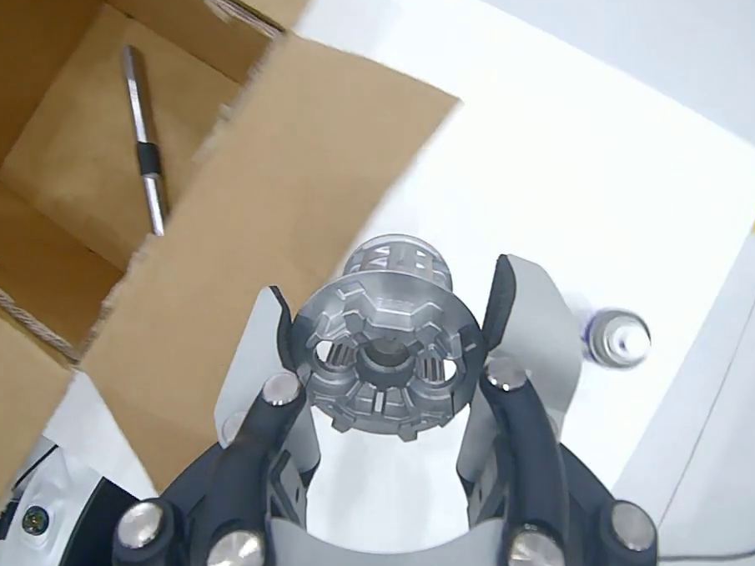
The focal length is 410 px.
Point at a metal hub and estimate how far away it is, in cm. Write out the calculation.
Position in the image: (384, 373)
Edges: (344, 272), (429, 429)
Size in pixels = √((429 - 344)² + (429 - 272)²) = 179 px
Physical size ≈ 5.4 cm
Distance from the camera = focal length · physical size / size in pixels = 410 · 5.4 / 179 = 12.4 cm
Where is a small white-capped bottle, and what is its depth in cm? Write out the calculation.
Position in the image: (617, 337)
Edges: (617, 309), (617, 368)
Size in pixels = 368 - 309 = 59 px
Physical size ≈ 4.0 cm
Distance from the camera = focal length · physical size / size in pixels = 410 · 4.0 / 59 = 27.8 cm
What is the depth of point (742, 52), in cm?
92.8
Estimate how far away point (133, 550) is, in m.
0.068
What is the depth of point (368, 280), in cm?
11.3
